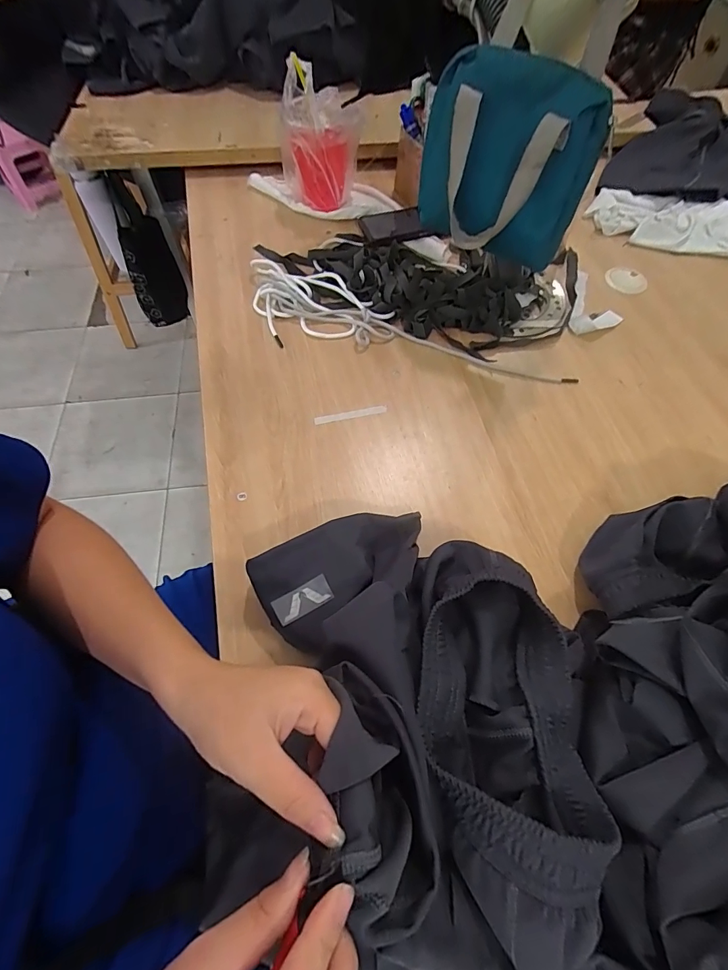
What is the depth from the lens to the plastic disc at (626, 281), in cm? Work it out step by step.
Edge pixels: (604, 276), (647, 286)
Real span across the line of sight ≈ 7.3 cm
Apparent span = √((647 - 604)² + (286 - 276)²) = 44 px
Focal length ≈ 420 px
Distance from the camera = focal length · real span / apparent span = 420 · 7.3 / 44 = 69.7 cm
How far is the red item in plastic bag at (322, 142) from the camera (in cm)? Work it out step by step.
Edge pixels: (311, 63), (294, 196)
Real span across the line of sight ≈ 23.0 cm
Apparent span = √((311 - 294)² + (196 - 63)²) = 134 px
Distance from the camera = focal length · real span / apparent span = 420 · 23.0 / 134 = 72.1 cm
